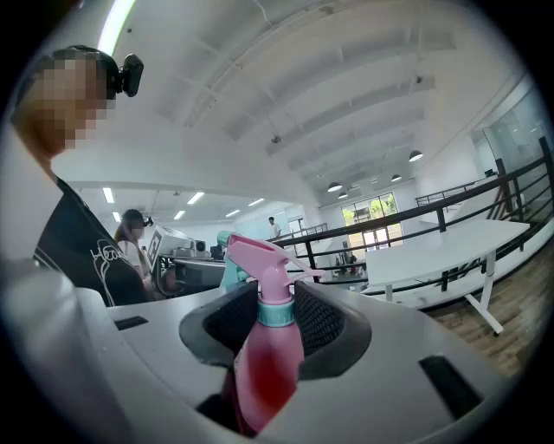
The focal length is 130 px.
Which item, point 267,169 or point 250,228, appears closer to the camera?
point 267,169

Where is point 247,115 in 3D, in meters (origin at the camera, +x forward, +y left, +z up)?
(2.730, 0.758, 2.614)

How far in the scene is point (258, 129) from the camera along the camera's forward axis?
3.445 m

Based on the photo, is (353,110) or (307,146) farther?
(307,146)

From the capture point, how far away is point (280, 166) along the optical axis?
18.503 ft

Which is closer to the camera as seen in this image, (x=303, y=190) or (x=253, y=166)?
(x=253, y=166)

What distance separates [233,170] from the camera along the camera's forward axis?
3805mm

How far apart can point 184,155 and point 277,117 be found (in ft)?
8.789

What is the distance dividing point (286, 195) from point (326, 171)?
2896 mm

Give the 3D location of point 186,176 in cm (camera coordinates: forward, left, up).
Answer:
(268.6, 217.8, 104.5)

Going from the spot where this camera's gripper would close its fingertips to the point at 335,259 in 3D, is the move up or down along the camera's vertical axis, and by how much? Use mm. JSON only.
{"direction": "down", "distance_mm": 3061}

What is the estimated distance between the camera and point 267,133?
377.8 cm

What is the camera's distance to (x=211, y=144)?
308.9cm

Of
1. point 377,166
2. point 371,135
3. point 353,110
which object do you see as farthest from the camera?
point 377,166

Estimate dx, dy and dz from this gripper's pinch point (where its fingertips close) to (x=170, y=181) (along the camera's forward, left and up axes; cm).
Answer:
(227.7, 239.2, 91.1)

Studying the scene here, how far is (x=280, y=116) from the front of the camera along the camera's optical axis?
316.2 cm

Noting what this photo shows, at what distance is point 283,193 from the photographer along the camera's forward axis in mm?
5949

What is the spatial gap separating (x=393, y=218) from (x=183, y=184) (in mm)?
3862

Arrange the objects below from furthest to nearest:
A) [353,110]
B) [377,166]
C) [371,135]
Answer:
1. [377,166]
2. [371,135]
3. [353,110]

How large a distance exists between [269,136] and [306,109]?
1.456 meters

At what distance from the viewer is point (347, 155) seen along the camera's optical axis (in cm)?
574.6

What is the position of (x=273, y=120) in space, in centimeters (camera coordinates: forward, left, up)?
(322.3, 12.3, 286.8)

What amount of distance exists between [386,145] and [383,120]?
1955 mm

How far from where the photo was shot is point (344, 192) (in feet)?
26.610

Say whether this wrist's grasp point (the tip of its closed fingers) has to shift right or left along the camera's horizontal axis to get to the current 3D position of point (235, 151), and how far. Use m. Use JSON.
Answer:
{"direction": "left", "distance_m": 1.310}

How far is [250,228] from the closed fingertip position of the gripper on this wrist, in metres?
8.733

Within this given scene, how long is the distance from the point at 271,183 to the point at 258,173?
0.764 metres
